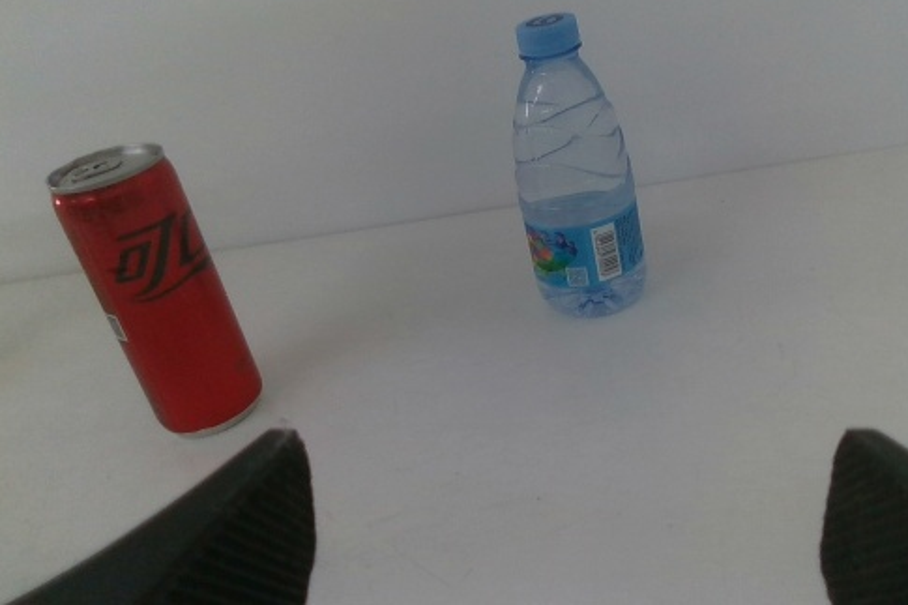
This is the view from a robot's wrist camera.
the red can at pixel 152,287 end-to-end length: 6.1 inches
measured depth of the red can at pixel 152,287: 16.1 inches
